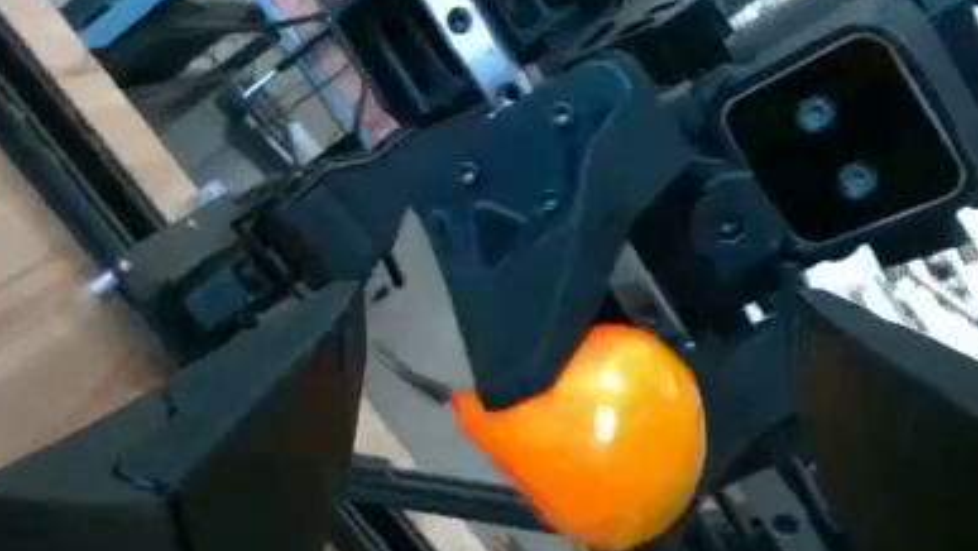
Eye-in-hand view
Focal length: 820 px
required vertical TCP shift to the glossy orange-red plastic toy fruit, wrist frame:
Down by 0.7 in
